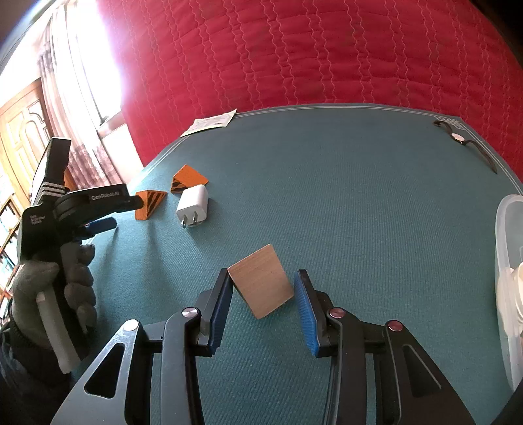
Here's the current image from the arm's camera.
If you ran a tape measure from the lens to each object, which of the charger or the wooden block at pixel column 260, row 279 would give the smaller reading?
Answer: the wooden block
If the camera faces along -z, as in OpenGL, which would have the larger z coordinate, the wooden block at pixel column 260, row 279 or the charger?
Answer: the wooden block
